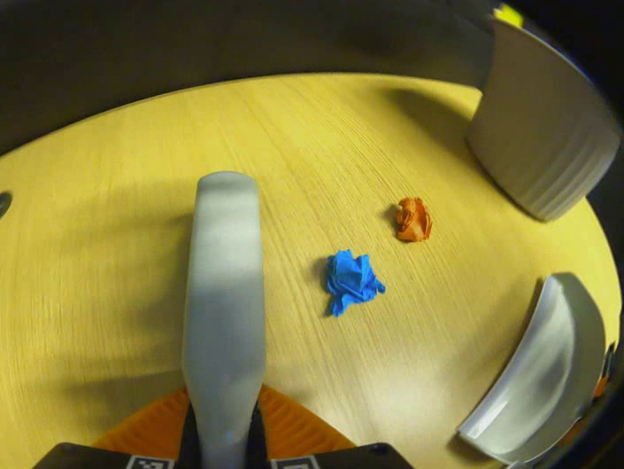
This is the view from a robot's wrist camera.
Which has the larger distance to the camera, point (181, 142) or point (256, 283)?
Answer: point (181, 142)
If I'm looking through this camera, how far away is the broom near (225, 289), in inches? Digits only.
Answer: 4.7
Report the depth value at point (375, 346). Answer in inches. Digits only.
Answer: 7.6
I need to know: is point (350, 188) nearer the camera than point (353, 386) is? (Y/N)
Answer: N
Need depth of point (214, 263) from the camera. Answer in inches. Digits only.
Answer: 4.9
